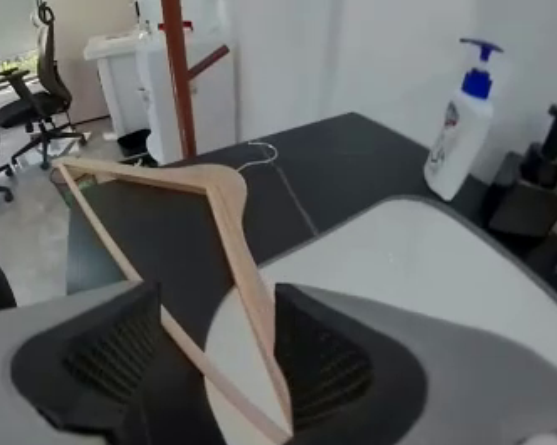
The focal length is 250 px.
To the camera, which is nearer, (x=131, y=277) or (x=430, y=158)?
(x=131, y=277)

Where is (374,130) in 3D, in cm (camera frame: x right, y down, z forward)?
(16.2, -14.2, 39.6)

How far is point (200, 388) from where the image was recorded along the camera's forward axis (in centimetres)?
14.6

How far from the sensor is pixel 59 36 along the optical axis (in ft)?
4.265

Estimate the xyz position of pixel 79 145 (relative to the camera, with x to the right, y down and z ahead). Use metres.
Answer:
(-1.621, -0.568, 1.595)

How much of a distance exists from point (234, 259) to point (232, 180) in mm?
96

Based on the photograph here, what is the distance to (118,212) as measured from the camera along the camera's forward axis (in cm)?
22.7

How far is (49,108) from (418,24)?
2.181 meters

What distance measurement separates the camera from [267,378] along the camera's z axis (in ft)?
0.512

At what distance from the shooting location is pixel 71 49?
1.433 metres

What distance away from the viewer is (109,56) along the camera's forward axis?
0.890 m

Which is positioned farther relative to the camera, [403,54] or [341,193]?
[403,54]

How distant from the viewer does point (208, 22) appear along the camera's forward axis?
0.575m

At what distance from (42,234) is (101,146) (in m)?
0.879

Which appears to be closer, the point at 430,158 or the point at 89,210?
the point at 89,210

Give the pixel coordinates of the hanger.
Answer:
(222,204)

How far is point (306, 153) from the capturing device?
0.334 m

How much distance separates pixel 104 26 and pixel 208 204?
2.602 meters
